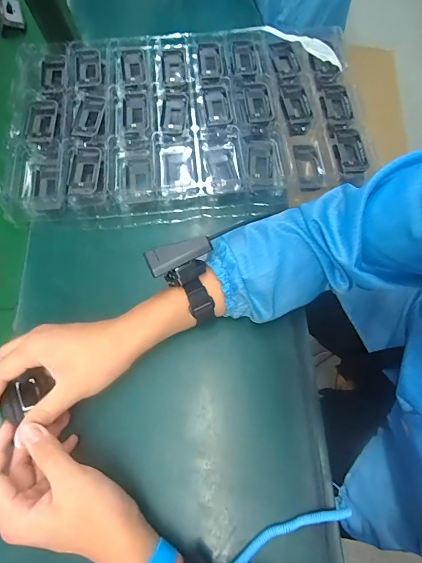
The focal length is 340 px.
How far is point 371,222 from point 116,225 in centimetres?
31.8

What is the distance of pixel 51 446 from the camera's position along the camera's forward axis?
30.6 centimetres

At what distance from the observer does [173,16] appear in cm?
83.5

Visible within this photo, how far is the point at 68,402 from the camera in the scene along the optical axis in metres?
0.335

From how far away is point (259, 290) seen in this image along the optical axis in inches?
14.73

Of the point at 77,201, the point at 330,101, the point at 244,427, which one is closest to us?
the point at 244,427

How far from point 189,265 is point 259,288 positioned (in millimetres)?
81

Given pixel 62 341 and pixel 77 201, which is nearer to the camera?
pixel 62 341

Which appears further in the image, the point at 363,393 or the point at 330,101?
the point at 363,393

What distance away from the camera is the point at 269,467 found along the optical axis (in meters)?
0.359

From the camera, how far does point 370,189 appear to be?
0.327 meters

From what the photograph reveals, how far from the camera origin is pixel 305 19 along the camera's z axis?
87.1 cm

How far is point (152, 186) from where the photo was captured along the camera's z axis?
1.603 ft

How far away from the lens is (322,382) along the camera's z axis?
1078 millimetres

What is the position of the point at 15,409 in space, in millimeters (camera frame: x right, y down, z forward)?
(-195, 127, 346)

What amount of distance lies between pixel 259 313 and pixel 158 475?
0.664 ft

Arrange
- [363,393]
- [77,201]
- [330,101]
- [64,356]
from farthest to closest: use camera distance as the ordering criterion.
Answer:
1. [363,393]
2. [330,101]
3. [77,201]
4. [64,356]

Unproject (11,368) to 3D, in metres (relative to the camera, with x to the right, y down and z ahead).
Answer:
(-0.191, 0.084, 0.333)

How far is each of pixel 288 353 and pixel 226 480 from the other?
15.4 cm

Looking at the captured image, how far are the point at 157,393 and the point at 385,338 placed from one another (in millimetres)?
369

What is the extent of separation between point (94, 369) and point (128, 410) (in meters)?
0.071

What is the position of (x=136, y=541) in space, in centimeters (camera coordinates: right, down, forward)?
(-6.4, 22.4, 29.2)

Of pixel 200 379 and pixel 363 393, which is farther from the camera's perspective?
pixel 363 393
